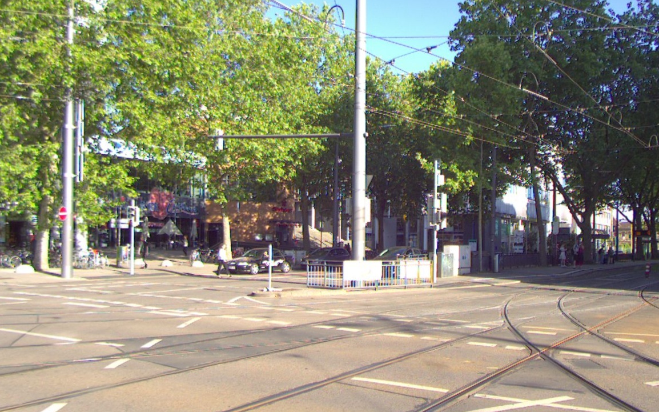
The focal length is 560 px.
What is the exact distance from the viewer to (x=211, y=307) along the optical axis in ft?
46.5

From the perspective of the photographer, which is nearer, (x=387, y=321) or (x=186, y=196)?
(x=387, y=321)

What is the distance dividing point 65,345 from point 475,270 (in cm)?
2389

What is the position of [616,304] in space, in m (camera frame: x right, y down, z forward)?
(8.13, 2.66, 15.33)

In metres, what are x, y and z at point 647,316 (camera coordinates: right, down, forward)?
(7.38, 2.46, 12.53)

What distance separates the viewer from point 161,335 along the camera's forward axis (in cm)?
983

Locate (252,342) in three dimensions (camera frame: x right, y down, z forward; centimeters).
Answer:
(-124, 214, 916)

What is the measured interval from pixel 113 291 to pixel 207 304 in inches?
244

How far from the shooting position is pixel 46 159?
90.8 ft

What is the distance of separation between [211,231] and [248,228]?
621 cm

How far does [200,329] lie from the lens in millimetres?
10538

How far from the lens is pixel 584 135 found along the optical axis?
3657 cm

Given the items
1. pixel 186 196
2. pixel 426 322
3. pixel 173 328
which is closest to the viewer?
pixel 173 328

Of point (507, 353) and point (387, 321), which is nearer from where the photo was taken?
point (507, 353)

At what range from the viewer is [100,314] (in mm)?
12867

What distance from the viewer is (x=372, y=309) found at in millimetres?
14068

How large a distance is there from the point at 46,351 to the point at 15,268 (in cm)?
2184

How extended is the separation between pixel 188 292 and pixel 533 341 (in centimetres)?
1228

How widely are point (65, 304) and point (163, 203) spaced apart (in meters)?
54.2

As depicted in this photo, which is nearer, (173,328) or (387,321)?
(173,328)

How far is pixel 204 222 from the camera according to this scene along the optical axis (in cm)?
7196

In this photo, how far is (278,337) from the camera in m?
9.62

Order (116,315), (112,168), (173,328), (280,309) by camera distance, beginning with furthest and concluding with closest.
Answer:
(112,168)
(280,309)
(116,315)
(173,328)
